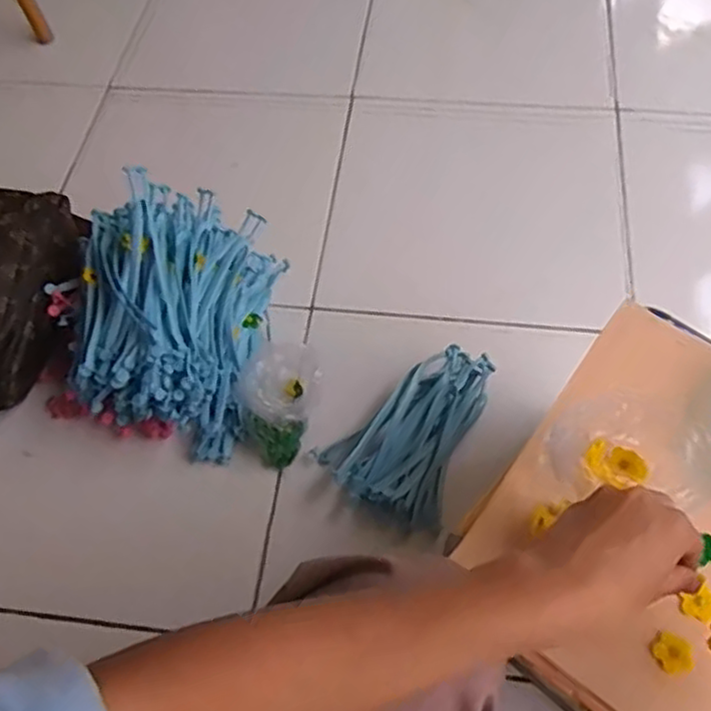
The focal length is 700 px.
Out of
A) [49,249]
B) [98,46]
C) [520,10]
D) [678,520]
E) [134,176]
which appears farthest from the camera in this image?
[520,10]

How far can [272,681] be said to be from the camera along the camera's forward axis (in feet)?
1.000

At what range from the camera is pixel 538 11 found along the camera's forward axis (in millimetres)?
1514

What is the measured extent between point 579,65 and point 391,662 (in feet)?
4.970

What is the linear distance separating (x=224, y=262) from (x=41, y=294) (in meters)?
0.214

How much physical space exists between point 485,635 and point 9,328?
62.3cm

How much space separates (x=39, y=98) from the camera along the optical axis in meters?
1.049

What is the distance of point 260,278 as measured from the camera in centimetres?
80.4

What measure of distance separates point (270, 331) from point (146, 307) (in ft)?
0.534

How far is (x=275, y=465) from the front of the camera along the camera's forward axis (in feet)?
2.520

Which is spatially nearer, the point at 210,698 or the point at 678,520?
the point at 210,698

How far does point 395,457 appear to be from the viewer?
0.742 meters

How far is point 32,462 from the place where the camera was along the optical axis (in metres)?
0.773

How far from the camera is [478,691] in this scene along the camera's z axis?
1.147 feet

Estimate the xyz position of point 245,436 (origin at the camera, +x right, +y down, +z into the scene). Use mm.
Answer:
(-121, 89, 775)

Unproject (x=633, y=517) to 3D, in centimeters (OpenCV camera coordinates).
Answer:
(14.4, 8.4, 36.2)

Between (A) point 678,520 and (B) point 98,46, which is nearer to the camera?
(A) point 678,520

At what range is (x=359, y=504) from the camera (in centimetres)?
73.0

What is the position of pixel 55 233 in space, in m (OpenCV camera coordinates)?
(-0.344, -0.140, 0.802)

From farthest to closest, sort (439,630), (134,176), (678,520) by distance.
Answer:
(134,176) → (678,520) → (439,630)

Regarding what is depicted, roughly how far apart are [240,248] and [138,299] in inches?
5.27

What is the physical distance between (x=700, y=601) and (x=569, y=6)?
145.1 centimetres

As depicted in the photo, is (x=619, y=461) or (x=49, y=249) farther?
(x=49, y=249)
